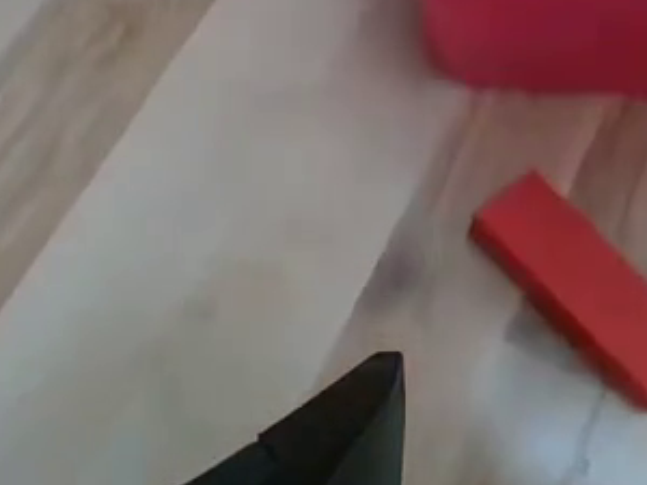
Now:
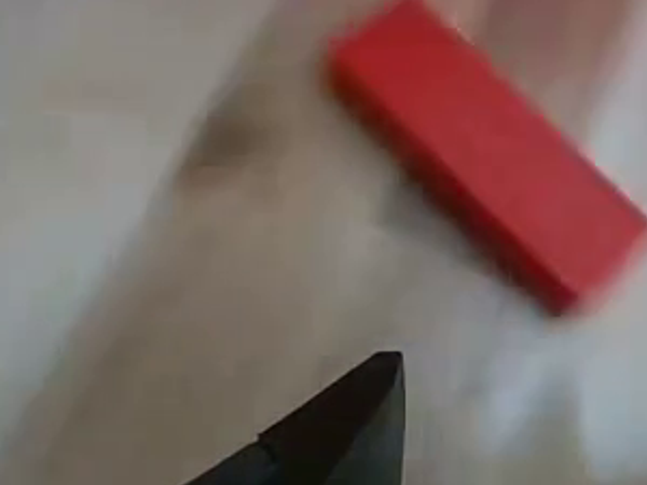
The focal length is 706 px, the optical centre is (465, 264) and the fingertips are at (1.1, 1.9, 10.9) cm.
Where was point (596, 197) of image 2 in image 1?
out of view
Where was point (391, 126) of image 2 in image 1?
[521, 272]
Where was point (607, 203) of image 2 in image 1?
out of view
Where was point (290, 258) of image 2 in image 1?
[443, 367]
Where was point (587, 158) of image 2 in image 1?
out of view
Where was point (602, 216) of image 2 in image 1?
out of view
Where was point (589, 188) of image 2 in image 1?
out of view
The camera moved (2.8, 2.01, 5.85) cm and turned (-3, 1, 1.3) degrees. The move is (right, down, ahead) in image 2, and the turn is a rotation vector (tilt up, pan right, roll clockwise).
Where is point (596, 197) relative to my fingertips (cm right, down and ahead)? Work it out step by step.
In image 1: out of view, so can't triangulate
Depth ≈ 14.6 cm
Right of the camera = (x − centre x) × depth / focal length = (596 − 465) × 14.6 / 706 = 2.7 cm
Down from the camera = (y − centre y) × depth / focal length = (197 − 264) × 14.6 / 706 = -1.4 cm
Offset = (right, down, depth) − fingertips = (2.7, -1.4, 14.6) − (1.1, 1.9, 10.9) = (1.6, -3.3, 3.7) cm
Between the fingers? no
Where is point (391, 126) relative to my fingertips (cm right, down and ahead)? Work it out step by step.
In image 1: (521, 272)
Lens distortion: small
With the camera's turn undone = (521, 272) rotated by (3, -1, -1.3) degrees = (508, 234)
Parallax in x = 508 − 391 = 117 px
Pixels from centre = 508 − 465 = 43 px
Depth = (focal length × move right − pixels from centre × move ahead) / parallax = (706 × 2.8 − 43 × 5.85) / 117 = (1976.8 − 251.55) / 117 = 1725.25 / 117 = 14.7 cm
Right of the camera = (x − centre x) × depth / focal length = (391 − 465) × 14.7 / 706 = -1.5 cm
Down from the camera = (y − centre y) × depth / focal length = (126 − 264) × 14.7 / 706 = -2.9 cm
Offset = (right, down, depth) − fingertips = (-1.5, -2.9, 14.7) − (1.1, 1.9, 10.9) = (-2.6, -4.8, 3.8) cm
Between the fingers? no
